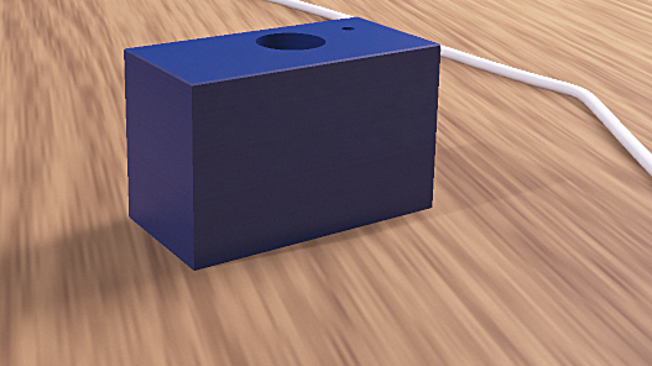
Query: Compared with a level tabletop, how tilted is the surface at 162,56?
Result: roughly 0°
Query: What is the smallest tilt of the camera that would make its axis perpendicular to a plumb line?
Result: roughly 22°
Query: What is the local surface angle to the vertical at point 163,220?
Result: roughly 0°
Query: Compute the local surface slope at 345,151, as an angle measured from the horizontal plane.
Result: roughly 90°
